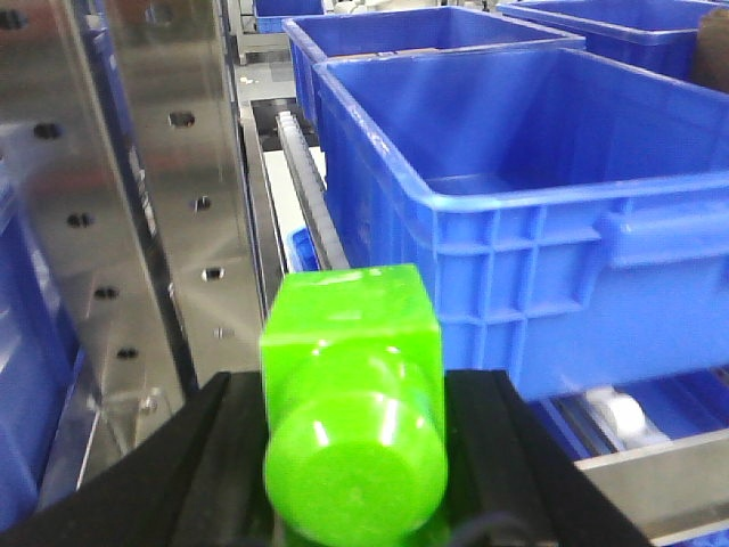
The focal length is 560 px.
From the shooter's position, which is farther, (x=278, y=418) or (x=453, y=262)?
(x=453, y=262)

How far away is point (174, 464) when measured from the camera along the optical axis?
82 millimetres

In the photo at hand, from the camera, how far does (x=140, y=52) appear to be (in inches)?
10.09

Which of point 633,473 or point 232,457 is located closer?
point 232,457

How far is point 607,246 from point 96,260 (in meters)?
0.28

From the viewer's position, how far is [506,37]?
0.85 meters

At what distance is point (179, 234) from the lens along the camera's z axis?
1.023 ft

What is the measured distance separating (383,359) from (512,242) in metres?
0.23

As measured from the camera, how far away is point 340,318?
0.325 feet

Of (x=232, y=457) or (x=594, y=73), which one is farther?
(x=594, y=73)

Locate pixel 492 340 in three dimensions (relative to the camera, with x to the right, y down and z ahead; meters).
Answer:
(0.088, 0.057, 0.354)

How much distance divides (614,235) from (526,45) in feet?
1.39

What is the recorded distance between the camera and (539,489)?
0.255ft

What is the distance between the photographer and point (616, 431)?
0.39 meters

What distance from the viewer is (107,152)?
27.2cm

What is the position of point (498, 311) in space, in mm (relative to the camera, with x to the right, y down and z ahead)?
(88, 38, 340)

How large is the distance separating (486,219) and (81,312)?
0.770 ft

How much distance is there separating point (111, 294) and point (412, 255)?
17.9 centimetres

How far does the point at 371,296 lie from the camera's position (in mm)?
108

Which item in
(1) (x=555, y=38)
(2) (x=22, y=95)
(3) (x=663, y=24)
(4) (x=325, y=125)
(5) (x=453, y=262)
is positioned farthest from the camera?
(3) (x=663, y=24)

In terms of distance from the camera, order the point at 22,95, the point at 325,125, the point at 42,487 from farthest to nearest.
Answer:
the point at 325,125
the point at 42,487
the point at 22,95

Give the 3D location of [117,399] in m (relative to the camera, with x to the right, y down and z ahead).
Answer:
(-0.158, 0.102, 0.384)

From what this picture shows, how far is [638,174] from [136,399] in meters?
0.50
